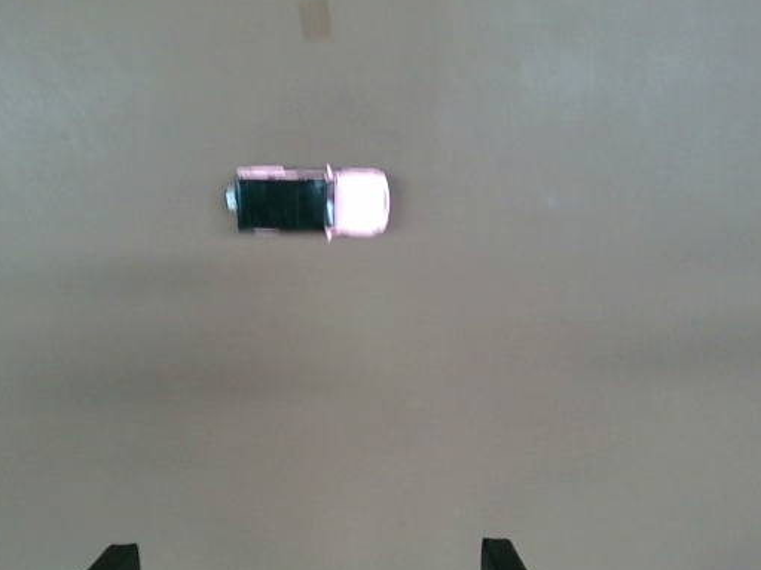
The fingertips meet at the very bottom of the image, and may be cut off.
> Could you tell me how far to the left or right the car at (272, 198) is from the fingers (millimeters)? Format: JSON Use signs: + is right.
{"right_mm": -53}
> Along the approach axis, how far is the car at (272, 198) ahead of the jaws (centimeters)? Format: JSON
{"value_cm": 31}
